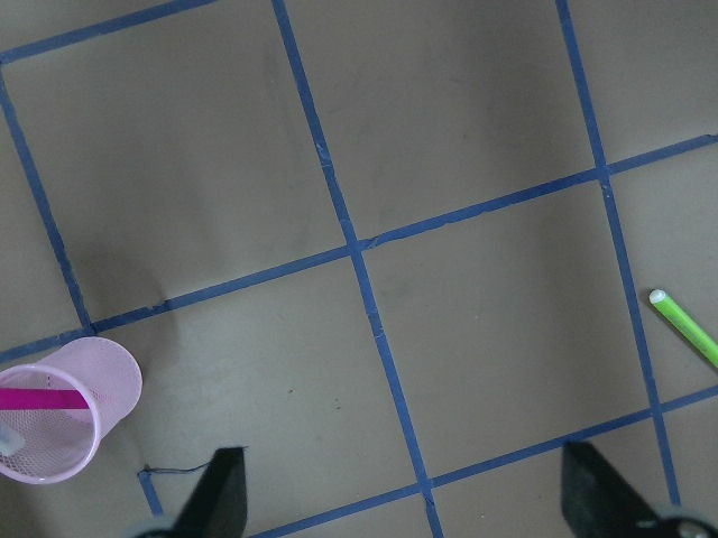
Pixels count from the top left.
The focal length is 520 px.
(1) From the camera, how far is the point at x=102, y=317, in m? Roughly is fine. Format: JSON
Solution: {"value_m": 0.46}
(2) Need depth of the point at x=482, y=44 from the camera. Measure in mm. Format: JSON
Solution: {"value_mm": 457}
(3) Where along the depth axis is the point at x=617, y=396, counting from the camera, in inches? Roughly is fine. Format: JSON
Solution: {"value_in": 20}
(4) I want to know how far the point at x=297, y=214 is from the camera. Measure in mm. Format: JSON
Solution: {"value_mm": 464}
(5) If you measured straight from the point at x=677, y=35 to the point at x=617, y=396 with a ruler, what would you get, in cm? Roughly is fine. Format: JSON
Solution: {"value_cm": 34}
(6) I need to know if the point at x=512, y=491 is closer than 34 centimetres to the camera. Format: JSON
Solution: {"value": false}
